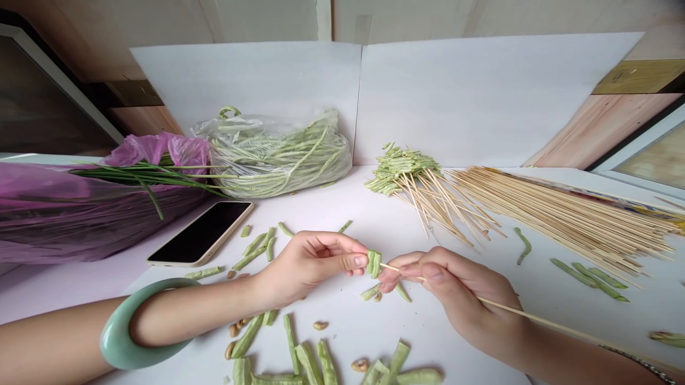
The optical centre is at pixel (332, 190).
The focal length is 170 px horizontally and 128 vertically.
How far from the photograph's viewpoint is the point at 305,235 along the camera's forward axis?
174 mm

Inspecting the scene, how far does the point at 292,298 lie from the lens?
142 mm

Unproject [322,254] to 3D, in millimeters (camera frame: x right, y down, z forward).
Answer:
(-11, 96, 187)

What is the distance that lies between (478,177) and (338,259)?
0.471 meters

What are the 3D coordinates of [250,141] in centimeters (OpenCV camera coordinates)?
(-15.4, -12.2, 31.5)

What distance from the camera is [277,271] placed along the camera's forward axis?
5.85 inches

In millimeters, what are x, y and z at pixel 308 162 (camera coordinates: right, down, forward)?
(-51, -77, 354)

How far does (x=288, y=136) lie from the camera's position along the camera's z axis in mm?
325

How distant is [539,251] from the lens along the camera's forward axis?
23.6cm

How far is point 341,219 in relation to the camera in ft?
0.985

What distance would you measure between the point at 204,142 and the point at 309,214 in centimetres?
26.5

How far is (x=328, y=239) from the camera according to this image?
17.3 centimetres

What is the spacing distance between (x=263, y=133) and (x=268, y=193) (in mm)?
157

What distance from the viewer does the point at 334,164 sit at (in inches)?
15.18

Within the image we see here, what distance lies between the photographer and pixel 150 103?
0.445 m
